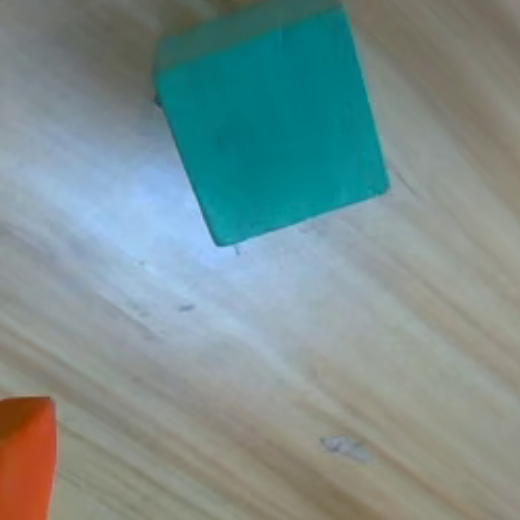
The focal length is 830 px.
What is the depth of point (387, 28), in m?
0.198
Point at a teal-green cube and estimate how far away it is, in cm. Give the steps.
Location: (270, 115)
Endpoints: (176, 146), (364, 82)
Size in the image = √((364 − 176)² + (146 − 82)²) = 199 px
Actual size ≈ 4.0 cm
Depth = focal length × actual size ÷ size in the image = 830 × 4.0 ÷ 199 = 16.7 cm
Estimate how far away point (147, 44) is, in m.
0.197
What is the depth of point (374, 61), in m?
0.202
